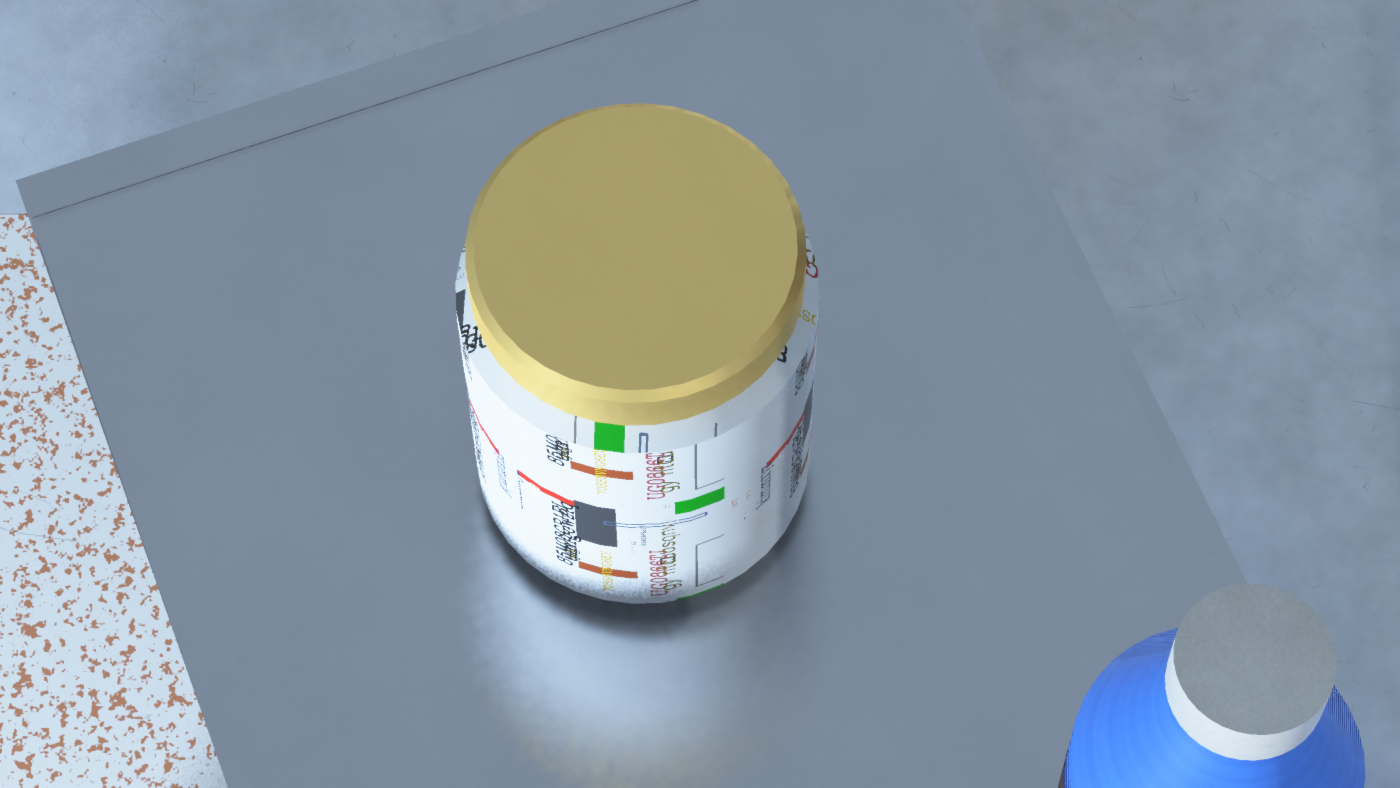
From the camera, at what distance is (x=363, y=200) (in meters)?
0.89

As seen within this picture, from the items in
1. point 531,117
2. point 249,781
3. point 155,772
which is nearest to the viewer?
point 249,781

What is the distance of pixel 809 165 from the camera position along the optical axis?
35.21 inches

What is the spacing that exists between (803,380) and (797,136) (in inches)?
5.17

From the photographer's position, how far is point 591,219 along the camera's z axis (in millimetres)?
764

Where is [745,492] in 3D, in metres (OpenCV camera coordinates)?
(0.010, 0.022, 0.797)

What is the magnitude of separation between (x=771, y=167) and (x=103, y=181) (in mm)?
206

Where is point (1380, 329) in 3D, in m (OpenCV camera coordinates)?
(0.499, -0.047, 2.589)

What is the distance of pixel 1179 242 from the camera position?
262.2 centimetres

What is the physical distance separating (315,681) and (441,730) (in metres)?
0.03

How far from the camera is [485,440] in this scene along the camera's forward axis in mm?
802

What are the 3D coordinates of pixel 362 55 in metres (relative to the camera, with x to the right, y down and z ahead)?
(-0.258, -0.259, 2.697)

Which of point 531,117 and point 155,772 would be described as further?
point 155,772

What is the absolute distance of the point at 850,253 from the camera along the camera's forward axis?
883mm

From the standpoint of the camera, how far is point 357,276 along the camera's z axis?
0.88 meters

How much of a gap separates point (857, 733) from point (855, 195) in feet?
0.47

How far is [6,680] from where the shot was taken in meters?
1.57

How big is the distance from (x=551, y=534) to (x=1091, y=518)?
134mm

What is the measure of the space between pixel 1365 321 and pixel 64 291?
72.11 inches

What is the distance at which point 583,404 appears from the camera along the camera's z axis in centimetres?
75.1

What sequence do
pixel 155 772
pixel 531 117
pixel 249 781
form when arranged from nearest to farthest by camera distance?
pixel 249 781
pixel 531 117
pixel 155 772

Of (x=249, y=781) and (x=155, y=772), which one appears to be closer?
(x=249, y=781)
